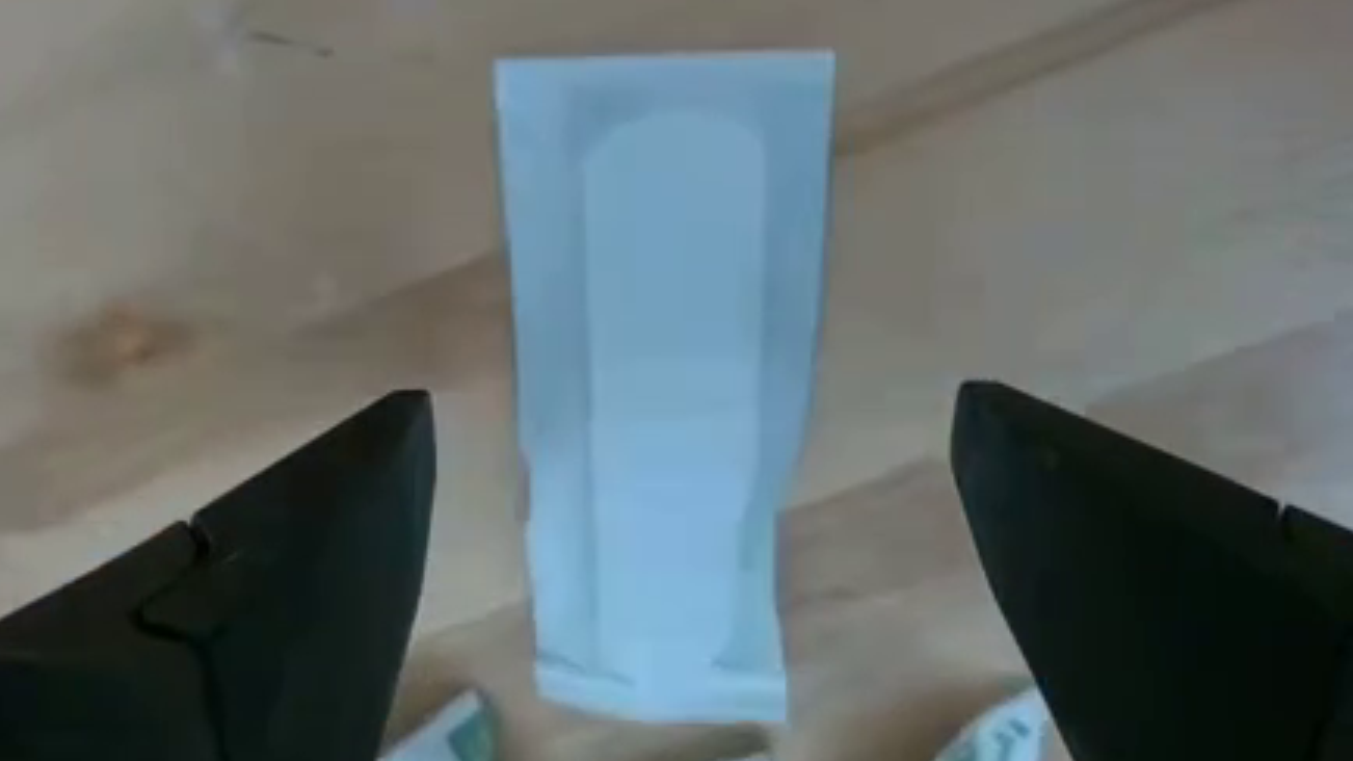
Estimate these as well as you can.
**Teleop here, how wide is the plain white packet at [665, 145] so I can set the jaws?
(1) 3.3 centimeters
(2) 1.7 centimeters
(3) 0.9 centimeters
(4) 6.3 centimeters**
1

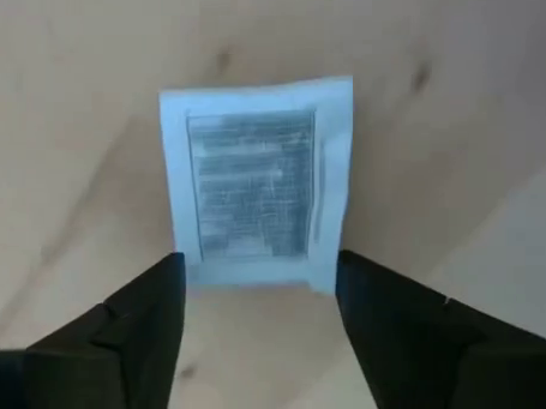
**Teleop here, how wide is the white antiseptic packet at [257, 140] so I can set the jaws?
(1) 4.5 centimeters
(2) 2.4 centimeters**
1

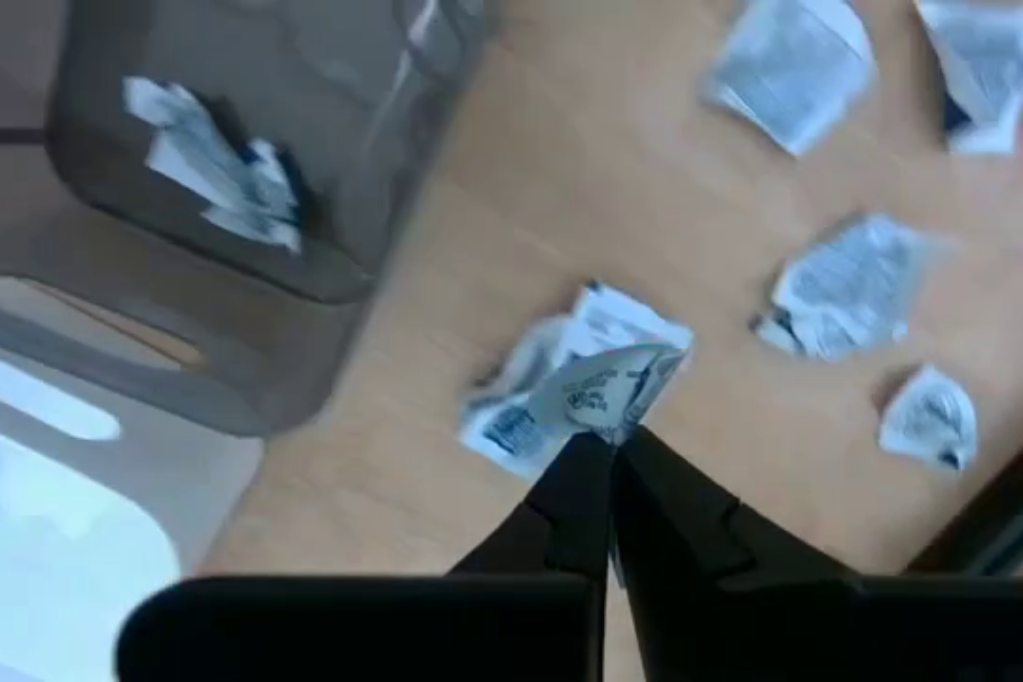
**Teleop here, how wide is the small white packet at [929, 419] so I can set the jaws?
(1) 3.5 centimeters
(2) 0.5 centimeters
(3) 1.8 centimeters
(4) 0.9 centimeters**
1

